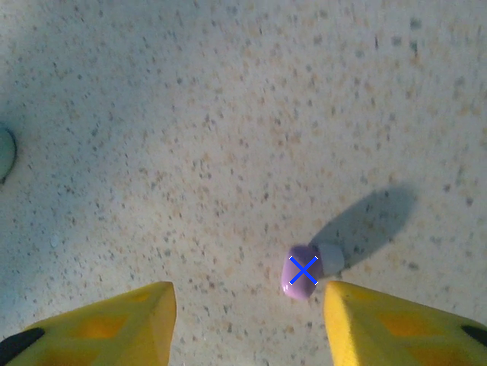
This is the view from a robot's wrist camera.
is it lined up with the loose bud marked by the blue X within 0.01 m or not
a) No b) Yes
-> a)
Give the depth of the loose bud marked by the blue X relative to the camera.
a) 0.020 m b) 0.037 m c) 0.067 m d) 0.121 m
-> d)
